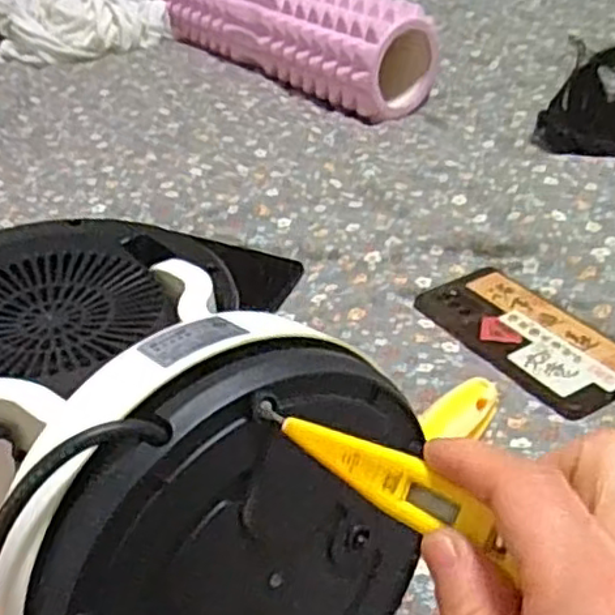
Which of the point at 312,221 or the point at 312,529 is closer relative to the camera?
the point at 312,529

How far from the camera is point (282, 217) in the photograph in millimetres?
726

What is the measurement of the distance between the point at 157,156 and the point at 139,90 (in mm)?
197

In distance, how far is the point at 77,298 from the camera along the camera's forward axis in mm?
448

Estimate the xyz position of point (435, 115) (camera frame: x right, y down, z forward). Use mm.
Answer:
(145, -217, 913)

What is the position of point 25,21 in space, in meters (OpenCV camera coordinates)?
(-0.393, -0.396, 1.098)

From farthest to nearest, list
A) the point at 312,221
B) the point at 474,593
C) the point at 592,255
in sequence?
the point at 312,221
the point at 592,255
the point at 474,593

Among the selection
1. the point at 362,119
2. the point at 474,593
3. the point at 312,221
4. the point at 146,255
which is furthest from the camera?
the point at 362,119

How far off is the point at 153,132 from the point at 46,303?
47.2cm

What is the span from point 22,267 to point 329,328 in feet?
0.737

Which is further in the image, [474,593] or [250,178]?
[250,178]

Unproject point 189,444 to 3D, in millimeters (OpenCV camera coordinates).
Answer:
(-42, 49, 272)

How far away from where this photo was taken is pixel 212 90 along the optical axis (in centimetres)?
97.7

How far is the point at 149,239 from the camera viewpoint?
48.8 centimetres

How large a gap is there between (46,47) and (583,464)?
1056 millimetres

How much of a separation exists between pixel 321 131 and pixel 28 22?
0.494m

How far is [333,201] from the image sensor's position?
739 mm

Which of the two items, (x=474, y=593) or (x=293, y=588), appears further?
(x=293, y=588)

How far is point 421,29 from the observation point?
89.9cm

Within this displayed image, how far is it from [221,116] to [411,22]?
0.234 metres

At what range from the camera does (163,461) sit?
26.7 centimetres

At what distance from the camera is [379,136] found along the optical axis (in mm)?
866

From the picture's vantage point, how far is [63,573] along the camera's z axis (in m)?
0.262
